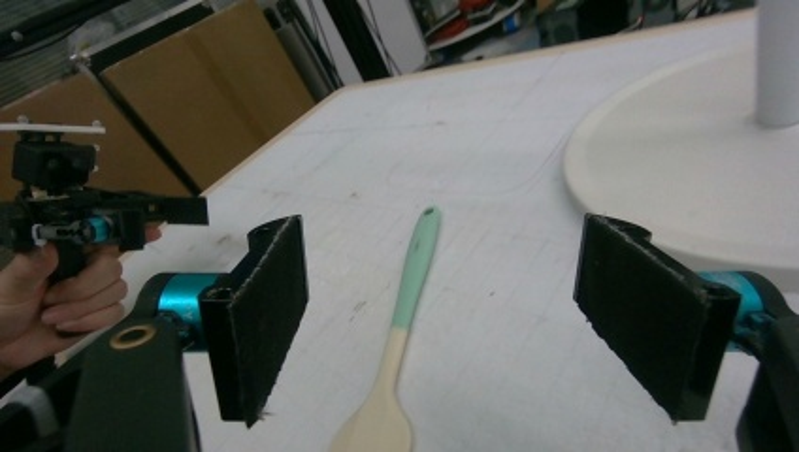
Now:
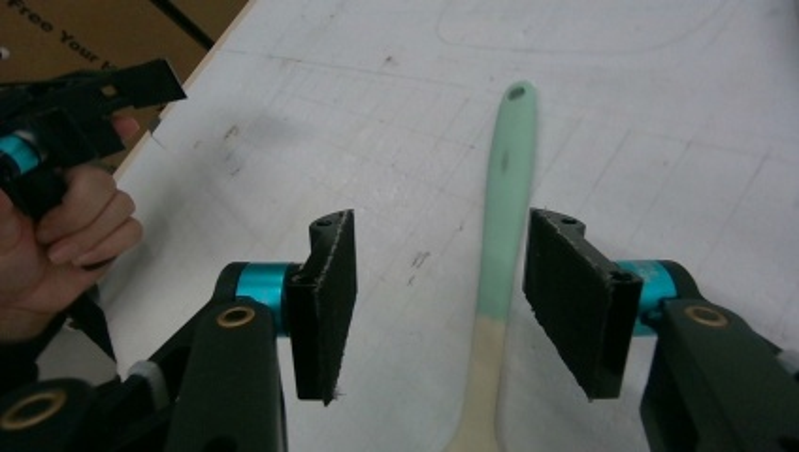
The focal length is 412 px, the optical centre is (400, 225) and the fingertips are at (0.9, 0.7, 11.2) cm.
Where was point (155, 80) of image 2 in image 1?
[191, 208]
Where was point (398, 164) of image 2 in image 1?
[352, 254]
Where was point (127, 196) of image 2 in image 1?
[124, 284]
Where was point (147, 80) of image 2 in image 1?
[186, 207]
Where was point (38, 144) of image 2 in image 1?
[113, 227]
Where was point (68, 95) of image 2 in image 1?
[131, 203]
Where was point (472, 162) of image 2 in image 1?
[399, 251]
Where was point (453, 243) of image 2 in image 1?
[382, 295]
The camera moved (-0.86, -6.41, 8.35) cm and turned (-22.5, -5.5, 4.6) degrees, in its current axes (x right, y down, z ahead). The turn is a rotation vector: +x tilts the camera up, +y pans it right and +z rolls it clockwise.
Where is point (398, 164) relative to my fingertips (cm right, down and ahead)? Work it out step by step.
Match in image 1: (352, 254)
Lens distortion: small
Without the rotation = (352, 254) rotated by (22.5, 5.5, -4.6) degrees = (387, 90)
Parallax in y = 90 − 164 = -74 px
Pixels from centre = 90 − 225 = -135 px
Depth = (focal length × move down − pixels from centre × move ahead) ÷ parallax = (412 × (-6.41) − (-135) × 8.35) ÷ (-74) = (-2640.92 − (-1127.25)) ÷ (-74) = -1513.67 ÷ (-74) = 20.5 cm
Right of the camera = (x − centre x) × depth ÷ focal length = (398 − 400) × 20.5 ÷ 412 = -0.1 cm
Down from the camera = (y − centre y) × depth ÷ focal length = (164 − 225) × 20.5 ÷ 412 = -3.0 cm
Offset = (right, down, depth) − fingertips = (-0.1, -3.0, 20.5) − (0.9, 0.7, 11.2) = (-1.0, -3.7, 9.3) cm
Between the fingers? no
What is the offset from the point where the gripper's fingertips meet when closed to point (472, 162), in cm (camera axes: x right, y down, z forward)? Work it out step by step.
Match in image 1: (399, 251)
Lens distortion: small
Without the rotation = (399, 251) rotated by (22.5, 5.5, -4.6) degrees = (436, 82)
Parallax in y = 82 − 162 = -80 px
Pixels from centre = 82 − 225 = -143 px
Depth = (focal length × move down − pixels from centre × move ahead) ÷ parallax = (412 × (-6.41) − (-143) × 8.35) ÷ (-80) = (-2640.92 − (-1194.05)) ÷ (-80) = -1446.87 ÷ (-80) = 18.1 cm
Right of the camera = (x − centre x) × depth ÷ focal length = (472 − 400) × 18.1 ÷ 412 = 3.2 cm
Down from the camera = (y − centre y) × depth ÷ focal length = (162 − 225) × 18.1 ÷ 412 = -2.8 cm
Offset = (right, down, depth) − fingertips = (3.2, -2.8, 18.1) − (0.9, 0.7, 11.2) = (2.3, -3.5, 6.9) cm
Between the fingers? no
